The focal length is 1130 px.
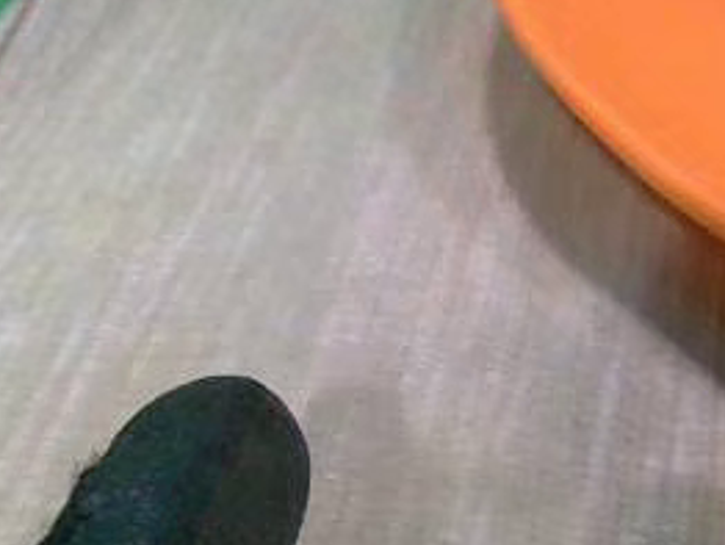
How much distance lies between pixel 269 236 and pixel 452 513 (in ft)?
0.182

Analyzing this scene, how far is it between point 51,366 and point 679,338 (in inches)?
3.39

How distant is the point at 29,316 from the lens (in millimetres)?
169

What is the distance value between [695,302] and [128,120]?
4.10 inches

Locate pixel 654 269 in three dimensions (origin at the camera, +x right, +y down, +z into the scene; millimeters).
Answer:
(35, 0, 133)

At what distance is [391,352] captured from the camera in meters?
0.139

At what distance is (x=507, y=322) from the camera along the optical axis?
0.446ft

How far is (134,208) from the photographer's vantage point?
6.95 inches

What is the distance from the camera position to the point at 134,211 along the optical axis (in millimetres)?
176

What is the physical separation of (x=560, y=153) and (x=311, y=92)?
0.046 metres

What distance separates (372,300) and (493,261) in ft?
0.054

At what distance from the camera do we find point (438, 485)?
0.407 ft

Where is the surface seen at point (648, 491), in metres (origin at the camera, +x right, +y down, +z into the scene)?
(0.030, 0.023, 0.115)

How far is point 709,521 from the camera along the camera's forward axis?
0.361ft

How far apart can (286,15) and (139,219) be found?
4.8cm

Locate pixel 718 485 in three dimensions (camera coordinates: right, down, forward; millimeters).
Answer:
(36, 22, 112)

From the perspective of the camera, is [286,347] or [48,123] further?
[48,123]

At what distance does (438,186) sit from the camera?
0.511 feet

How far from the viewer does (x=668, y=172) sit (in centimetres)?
12.0
